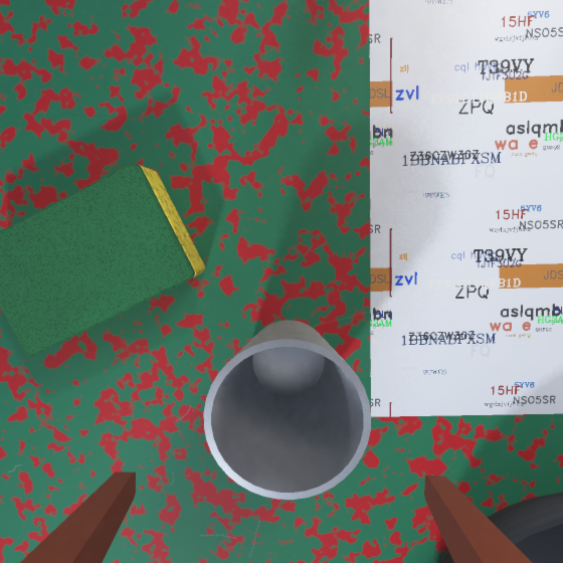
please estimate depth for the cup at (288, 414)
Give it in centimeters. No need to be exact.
25
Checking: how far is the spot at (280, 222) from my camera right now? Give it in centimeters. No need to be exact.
26
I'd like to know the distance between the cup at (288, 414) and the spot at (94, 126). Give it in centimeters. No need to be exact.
19
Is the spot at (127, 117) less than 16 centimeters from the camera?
No.
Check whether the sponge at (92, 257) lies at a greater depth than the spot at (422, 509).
No.
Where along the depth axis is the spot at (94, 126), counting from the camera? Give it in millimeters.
259
